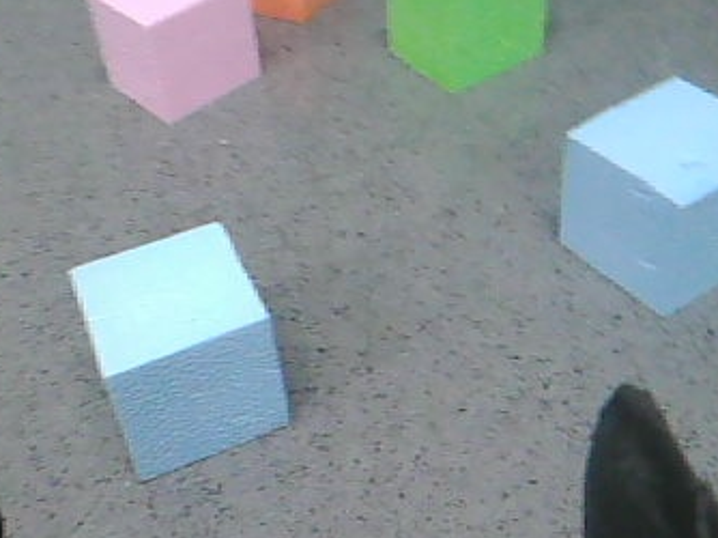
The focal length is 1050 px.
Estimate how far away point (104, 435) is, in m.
0.407
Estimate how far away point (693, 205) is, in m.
0.379
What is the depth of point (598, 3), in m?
0.595
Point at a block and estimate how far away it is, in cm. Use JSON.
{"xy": [678, 179], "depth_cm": 38.4}
